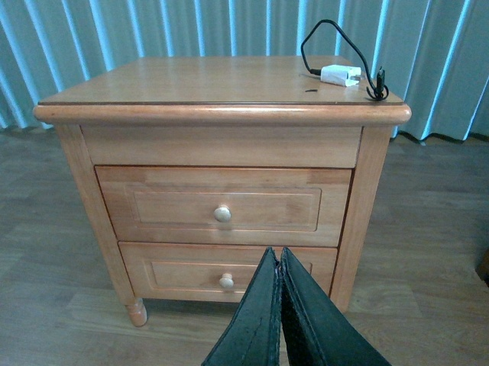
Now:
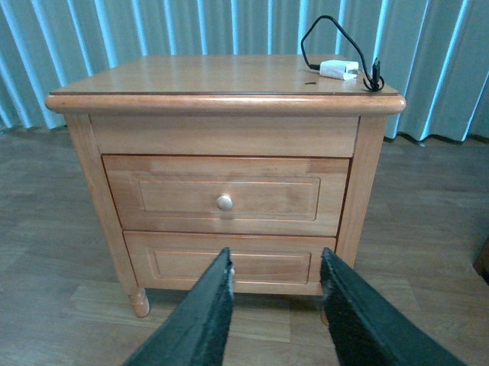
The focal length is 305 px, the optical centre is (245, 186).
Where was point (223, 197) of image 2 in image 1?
[221, 209]
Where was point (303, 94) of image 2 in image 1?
[304, 104]
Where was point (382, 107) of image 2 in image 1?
[386, 118]
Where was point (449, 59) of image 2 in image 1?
[451, 57]
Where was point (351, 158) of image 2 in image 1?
[353, 169]
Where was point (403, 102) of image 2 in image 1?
[408, 112]
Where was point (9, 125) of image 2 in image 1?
[4, 125]
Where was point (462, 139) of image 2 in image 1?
[464, 138]
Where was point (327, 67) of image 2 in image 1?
[328, 73]
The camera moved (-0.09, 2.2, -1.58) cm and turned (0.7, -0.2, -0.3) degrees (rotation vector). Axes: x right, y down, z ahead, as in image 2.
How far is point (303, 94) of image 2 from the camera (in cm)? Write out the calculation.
Match in image 1: (304, 104)
Lens distortion: small
Without the rotation = (304, 104) rotated by (-0.7, 0.2, 0.3) degrees = (305, 108)
Shift in y = 108 - 94 = 14 px
Pixels from centre = 108 - 186 = -78 px
Depth = (focal length * move down - pixels from centre * move ahead) / shift = (305 * 2.2 - (-78) * (-1.58)) / 14 = (671 - 123.24) / 14 = 547.76 / 14 = 39.1 cm
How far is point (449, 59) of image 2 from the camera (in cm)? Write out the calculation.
Match in image 1: (451, 57)
Lens distortion: small
Without the rotation = (451, 57) rotated by (-0.7, 0.2, 0.3) degrees = (452, 62)
Shift in x = 452 - 449 = 3 px, too small to triangulate
Depth ~ 124.0 cm
